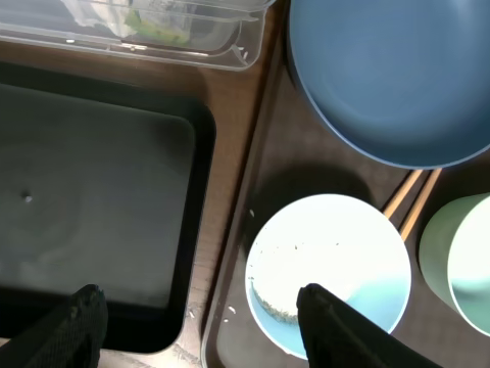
Query: how far to the brown tray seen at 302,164 from the fingertips
Result: 21.7 centimeters, roughly.
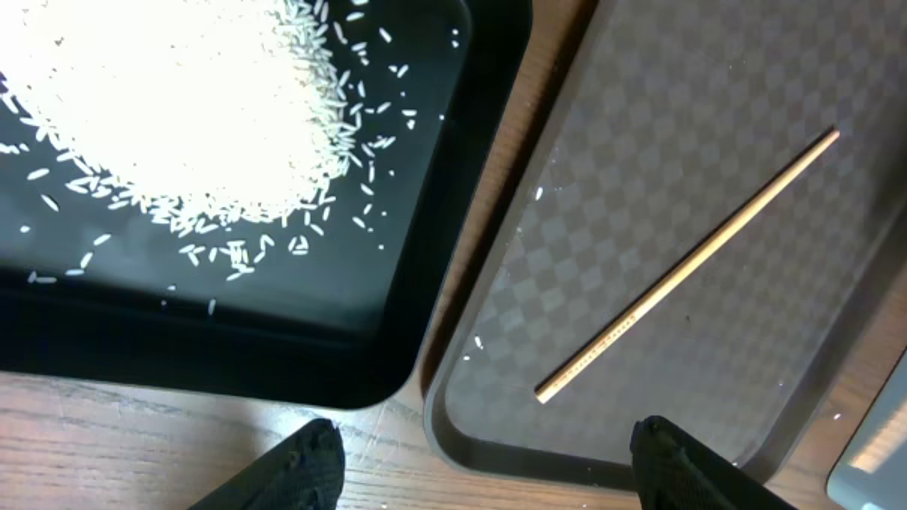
Query: how far to the black tray seen at 308,338 from the fingertips
Result: 15.8 centimeters, roughly.
